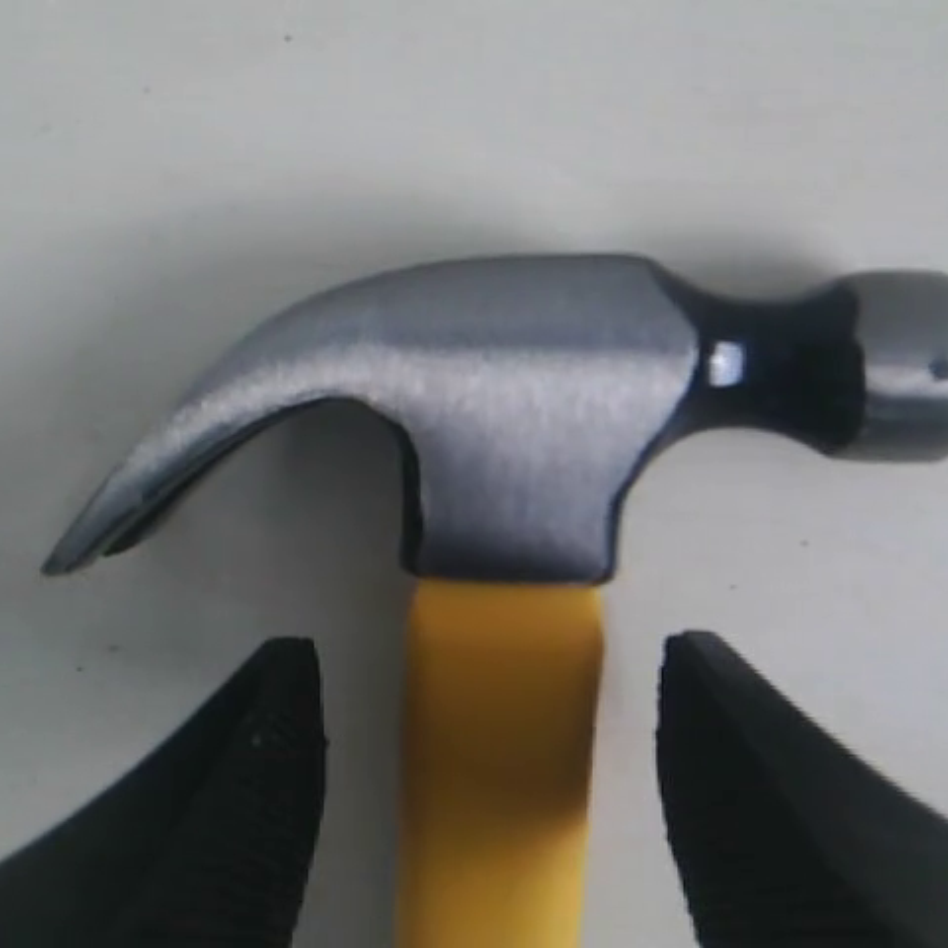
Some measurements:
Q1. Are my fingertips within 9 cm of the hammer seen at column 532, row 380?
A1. Yep

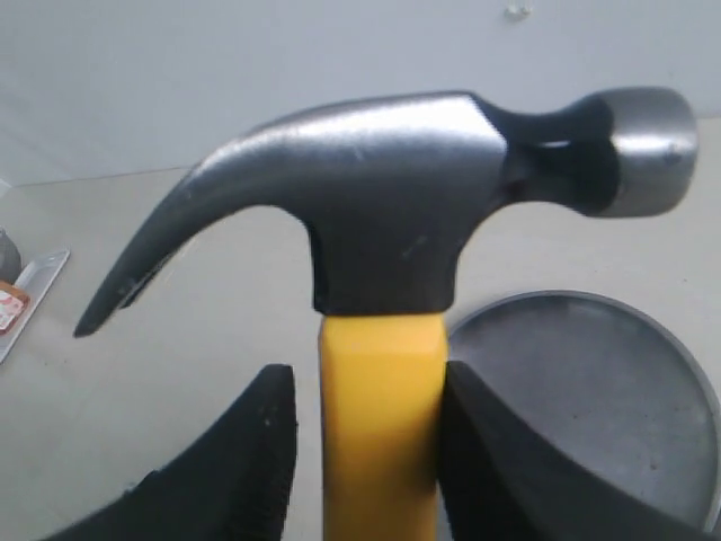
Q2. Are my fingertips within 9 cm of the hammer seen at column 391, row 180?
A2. Yep

